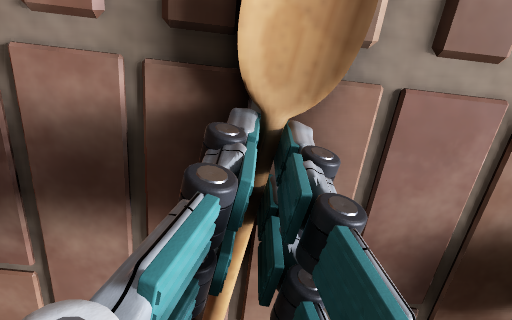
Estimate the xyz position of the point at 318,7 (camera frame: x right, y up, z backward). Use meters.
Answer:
(0.023, 0.057, -0.133)

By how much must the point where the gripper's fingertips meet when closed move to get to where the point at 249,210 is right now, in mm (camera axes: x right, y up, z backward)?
(-4, -14, -15)

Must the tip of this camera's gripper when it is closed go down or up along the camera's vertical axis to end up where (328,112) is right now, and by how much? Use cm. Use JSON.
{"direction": "up", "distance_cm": 3.1}

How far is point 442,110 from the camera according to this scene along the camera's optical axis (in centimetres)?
15.8

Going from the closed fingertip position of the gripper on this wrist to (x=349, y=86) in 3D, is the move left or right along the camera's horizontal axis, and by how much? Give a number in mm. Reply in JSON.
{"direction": "right", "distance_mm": 40}

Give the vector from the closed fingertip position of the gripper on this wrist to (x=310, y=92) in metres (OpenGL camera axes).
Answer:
(0.021, 0.037, 0.004)

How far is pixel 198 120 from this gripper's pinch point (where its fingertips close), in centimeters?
4.1

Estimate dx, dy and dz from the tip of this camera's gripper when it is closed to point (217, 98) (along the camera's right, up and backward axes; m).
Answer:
(-0.018, 0.037, -0.009)

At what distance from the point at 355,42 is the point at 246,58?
42 millimetres

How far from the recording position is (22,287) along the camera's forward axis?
0.684 ft

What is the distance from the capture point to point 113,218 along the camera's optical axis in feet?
0.61

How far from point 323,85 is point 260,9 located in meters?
0.04

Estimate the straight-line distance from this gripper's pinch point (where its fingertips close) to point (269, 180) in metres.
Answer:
0.01

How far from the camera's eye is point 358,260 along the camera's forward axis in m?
0.08

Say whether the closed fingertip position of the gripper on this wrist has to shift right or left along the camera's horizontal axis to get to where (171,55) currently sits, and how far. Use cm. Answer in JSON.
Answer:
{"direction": "left", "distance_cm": 3.7}

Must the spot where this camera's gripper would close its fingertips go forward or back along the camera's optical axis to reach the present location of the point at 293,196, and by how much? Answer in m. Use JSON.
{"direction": "back", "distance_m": 0.043}

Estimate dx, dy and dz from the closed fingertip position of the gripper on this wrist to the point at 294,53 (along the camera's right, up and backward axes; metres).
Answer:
(0.014, 0.051, 0.009)

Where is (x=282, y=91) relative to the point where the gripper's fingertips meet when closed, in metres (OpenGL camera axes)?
(0.010, 0.037, 0.004)

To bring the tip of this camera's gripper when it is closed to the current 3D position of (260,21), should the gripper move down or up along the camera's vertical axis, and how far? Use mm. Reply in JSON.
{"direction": "up", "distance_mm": 61}

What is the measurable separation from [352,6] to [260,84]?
4.4 centimetres
